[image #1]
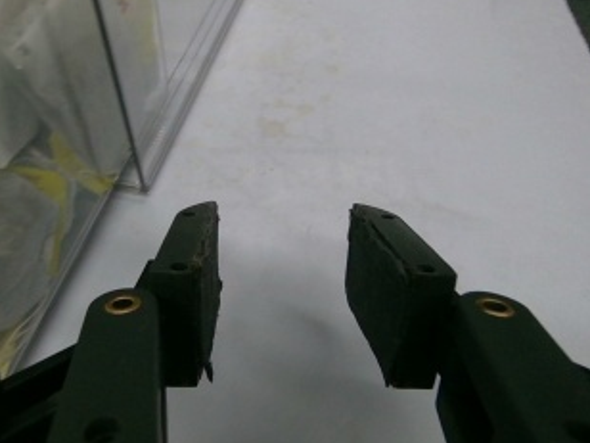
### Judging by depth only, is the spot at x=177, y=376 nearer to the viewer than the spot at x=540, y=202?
Yes

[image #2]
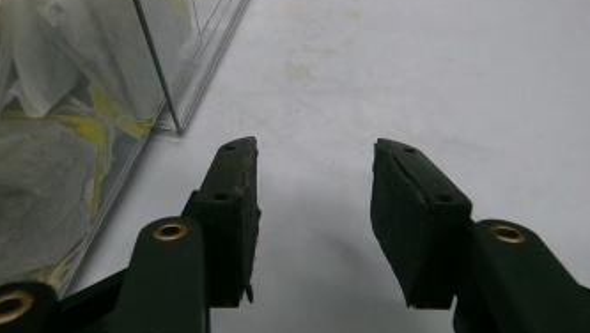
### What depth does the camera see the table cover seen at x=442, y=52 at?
Roughly 17.7 centimetres

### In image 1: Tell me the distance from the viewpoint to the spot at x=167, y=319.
Roughly 7.1 centimetres

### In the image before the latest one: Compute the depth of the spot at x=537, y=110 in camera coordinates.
Roughly 19.4 centimetres

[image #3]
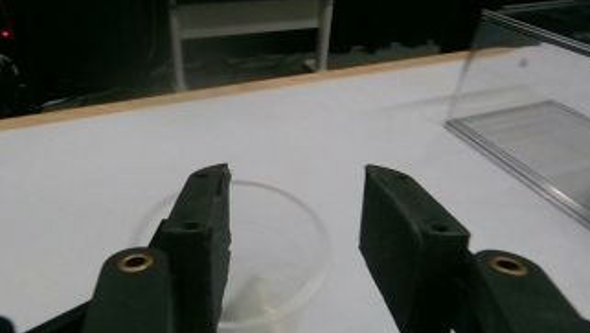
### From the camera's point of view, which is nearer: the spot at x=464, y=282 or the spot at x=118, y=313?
The spot at x=118, y=313

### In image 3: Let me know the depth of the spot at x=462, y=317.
Roughly 8.0 centimetres

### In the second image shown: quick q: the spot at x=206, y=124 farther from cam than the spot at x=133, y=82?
Yes

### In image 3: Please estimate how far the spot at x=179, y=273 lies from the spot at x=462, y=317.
Roughly 5.6 centimetres

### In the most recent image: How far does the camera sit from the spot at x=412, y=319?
Roughly 8.6 centimetres

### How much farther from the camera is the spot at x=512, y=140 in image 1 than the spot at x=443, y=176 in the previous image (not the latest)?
9.9 centimetres

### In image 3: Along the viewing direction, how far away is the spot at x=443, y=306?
Roughly 8.5 centimetres

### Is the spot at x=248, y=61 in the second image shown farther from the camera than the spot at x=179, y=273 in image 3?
Yes

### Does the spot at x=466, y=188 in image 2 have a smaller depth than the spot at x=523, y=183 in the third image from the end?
Yes

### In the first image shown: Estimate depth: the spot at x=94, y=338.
Roughly 5.8 centimetres

